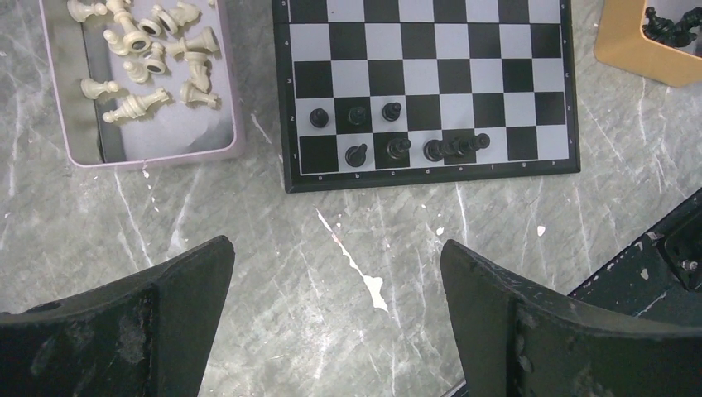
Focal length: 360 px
Operator: What's the approach-axis offset to the small black pawn at 393,107 from the fingertips? Roughly is fine.
Robot: 173 mm
Operator: how far are the fingertips from the board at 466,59? Roughly is fine.
Robot: 251 mm
Operator: Whether the small black pawn at 393,107 is to the gripper's right. (yes/no)
Robot: Yes
